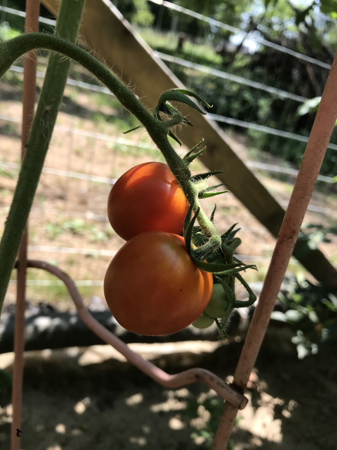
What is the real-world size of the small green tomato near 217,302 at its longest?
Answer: 1.9 centimetres.
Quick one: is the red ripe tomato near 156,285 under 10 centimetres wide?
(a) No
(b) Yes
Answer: (b) Yes
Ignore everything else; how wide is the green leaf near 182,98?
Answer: 0.8 centimetres.
